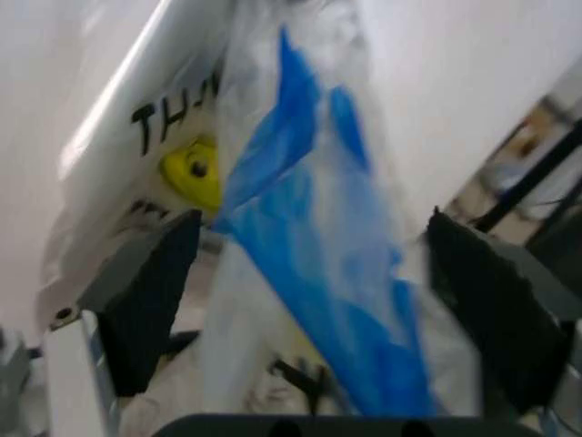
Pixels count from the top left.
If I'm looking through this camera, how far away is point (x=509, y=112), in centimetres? Approx. 49.4 cm
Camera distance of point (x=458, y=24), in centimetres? Approx. 34.7 cm
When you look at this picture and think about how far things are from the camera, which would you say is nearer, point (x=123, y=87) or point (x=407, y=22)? Point (x=123, y=87)
